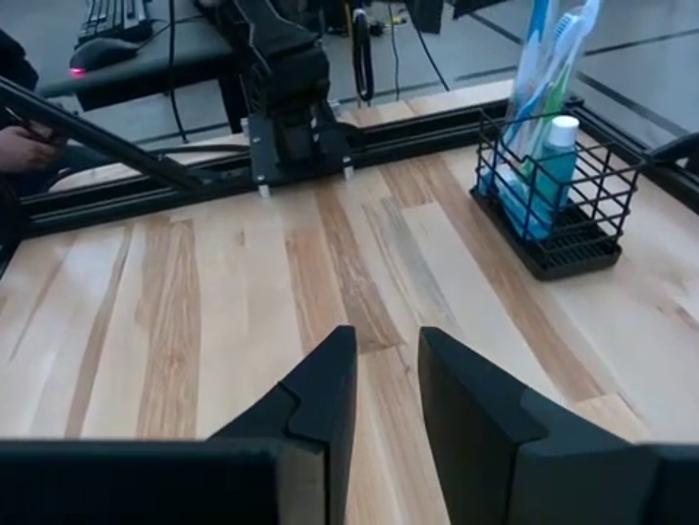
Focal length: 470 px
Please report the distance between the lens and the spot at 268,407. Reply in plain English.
I'd estimate 6.7cm.
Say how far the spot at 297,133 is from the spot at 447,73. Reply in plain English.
roughly 273.6cm
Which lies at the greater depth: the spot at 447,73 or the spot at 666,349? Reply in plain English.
The spot at 447,73 is more distant.
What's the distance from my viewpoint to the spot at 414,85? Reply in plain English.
Somewhere near 289.7cm.
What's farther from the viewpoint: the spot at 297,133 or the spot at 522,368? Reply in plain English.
The farther one is the spot at 297,133.
